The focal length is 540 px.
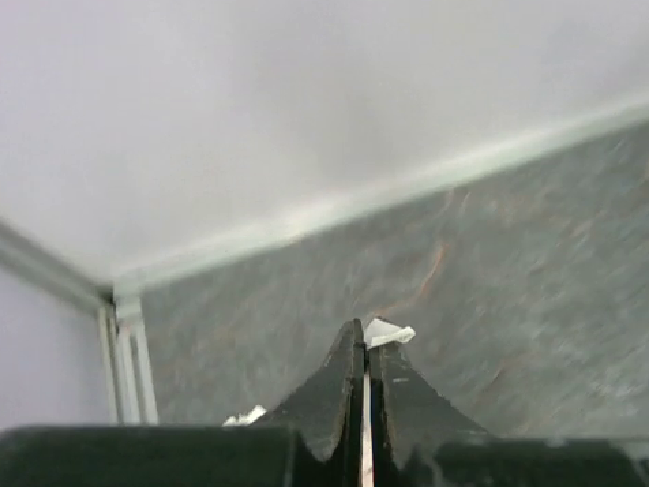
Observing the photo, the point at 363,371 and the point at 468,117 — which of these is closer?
the point at 363,371

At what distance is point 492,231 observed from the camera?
1.913 feet

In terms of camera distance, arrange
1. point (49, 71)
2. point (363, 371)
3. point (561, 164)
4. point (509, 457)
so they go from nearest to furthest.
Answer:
point (509, 457) < point (363, 371) < point (49, 71) < point (561, 164)

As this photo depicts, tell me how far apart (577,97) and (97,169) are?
507 mm

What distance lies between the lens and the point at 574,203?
578mm

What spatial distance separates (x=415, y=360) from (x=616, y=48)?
0.386 m

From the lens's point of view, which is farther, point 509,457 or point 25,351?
point 25,351

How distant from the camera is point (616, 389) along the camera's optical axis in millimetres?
486

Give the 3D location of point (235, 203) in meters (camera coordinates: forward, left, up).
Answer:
(0.595, 0.096, 0.042)

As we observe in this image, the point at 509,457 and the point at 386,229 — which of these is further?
the point at 386,229

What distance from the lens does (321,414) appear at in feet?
0.272

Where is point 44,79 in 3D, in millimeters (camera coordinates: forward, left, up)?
(410, 202, 118)

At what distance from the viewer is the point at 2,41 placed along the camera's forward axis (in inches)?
14.84

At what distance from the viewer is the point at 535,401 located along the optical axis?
0.496 metres

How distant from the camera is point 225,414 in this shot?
0.551 m

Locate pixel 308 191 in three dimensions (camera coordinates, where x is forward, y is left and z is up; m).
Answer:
(0.612, 0.016, 0.058)

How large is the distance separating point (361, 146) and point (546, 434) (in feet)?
1.118

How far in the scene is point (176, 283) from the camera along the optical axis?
0.630 meters

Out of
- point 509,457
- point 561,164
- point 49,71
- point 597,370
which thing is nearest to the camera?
point 509,457

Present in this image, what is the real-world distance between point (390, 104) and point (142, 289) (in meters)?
0.355

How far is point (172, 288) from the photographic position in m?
0.628

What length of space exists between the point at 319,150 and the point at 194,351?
25.3 centimetres

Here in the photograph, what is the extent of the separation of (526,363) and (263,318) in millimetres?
280
